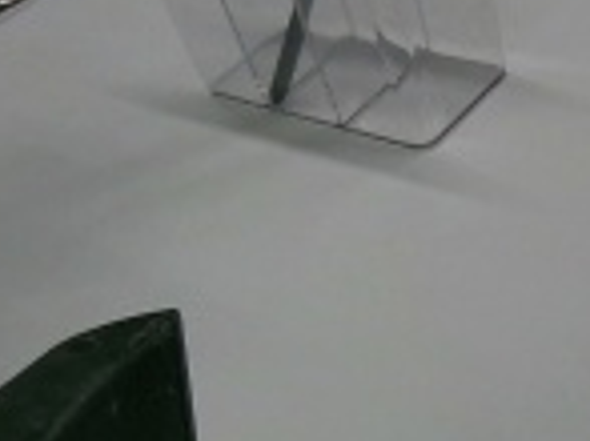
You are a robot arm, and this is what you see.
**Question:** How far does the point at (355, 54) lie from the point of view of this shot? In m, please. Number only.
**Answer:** 0.315

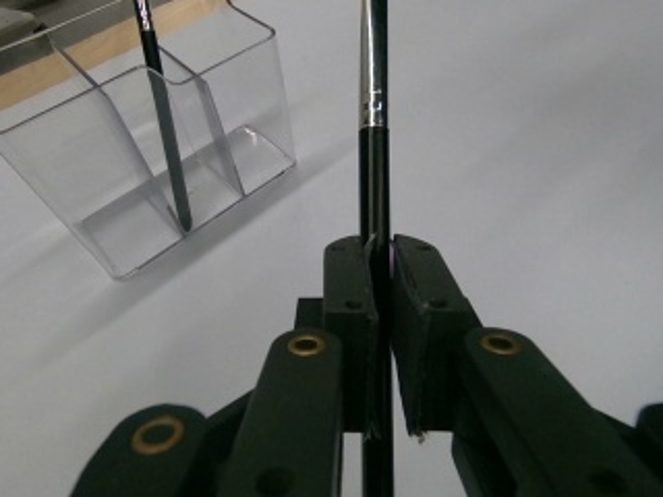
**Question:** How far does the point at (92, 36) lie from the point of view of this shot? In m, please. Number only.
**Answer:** 0.213

